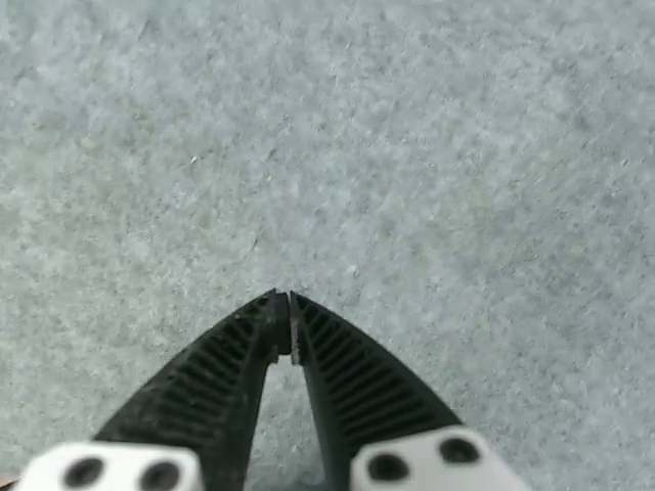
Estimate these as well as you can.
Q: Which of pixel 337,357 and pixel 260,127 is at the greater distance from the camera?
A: pixel 260,127
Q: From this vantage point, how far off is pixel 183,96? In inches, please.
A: 9.4 inches
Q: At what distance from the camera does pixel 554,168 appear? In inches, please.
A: 10.7 inches
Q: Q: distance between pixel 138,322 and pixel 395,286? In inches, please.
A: 5.9 inches
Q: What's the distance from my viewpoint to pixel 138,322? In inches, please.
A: 10.3 inches
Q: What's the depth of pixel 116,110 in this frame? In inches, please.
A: 9.3 inches
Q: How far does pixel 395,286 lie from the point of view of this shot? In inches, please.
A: 10.9 inches
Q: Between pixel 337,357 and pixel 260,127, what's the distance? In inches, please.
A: 6.6 inches
